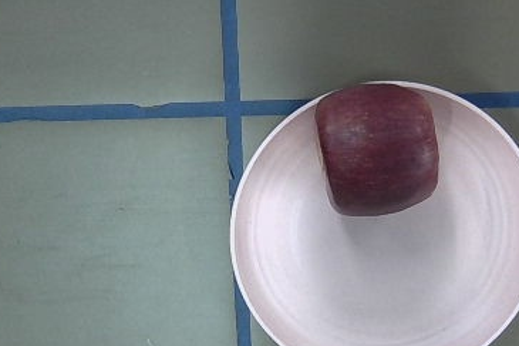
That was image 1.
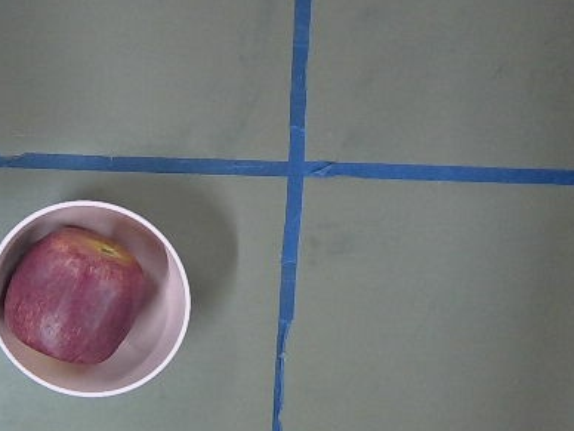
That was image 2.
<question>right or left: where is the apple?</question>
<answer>left</answer>
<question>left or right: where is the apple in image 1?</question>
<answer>right</answer>
